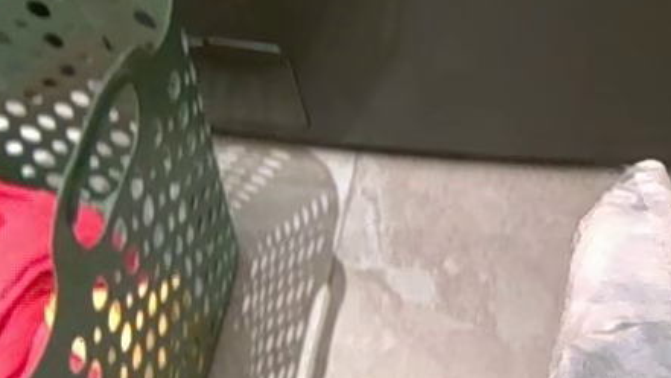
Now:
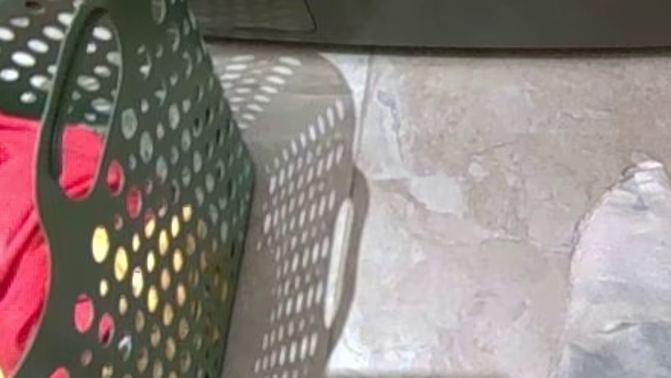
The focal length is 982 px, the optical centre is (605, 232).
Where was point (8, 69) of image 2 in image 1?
[14, 142]
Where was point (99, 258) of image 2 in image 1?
[97, 306]
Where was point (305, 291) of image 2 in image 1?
[276, 371]
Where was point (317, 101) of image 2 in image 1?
[303, 193]
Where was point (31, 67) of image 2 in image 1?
[36, 142]
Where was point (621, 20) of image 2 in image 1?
[594, 134]
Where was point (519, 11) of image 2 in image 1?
[501, 120]
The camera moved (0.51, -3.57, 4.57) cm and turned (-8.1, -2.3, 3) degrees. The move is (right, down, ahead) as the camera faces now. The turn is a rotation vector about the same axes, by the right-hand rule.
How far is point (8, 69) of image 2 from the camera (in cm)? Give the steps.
Match in image 1: (14, 142)
Lens distortion: too large to triangulate
Depth: about 74.3 cm
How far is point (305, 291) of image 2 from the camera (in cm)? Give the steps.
Match in image 1: (276, 371)
Lens distortion: small
Corrected for the turn = (276, 371) rotated by (8.1, 2.3, -3) degrees = (327, 246)
Parallax in y = 246 - 291 = -45 px
Pixels from centre = 246 - 232 = 14 px
Depth = (focal length * move down - pixels from centre * move ahead) / parallax = (982 * (-3.57) - 14 * 4.57) / (-45) = (-3505.74 - 63.98) / (-45) = -3569.72 / (-45) = 79.3 cm
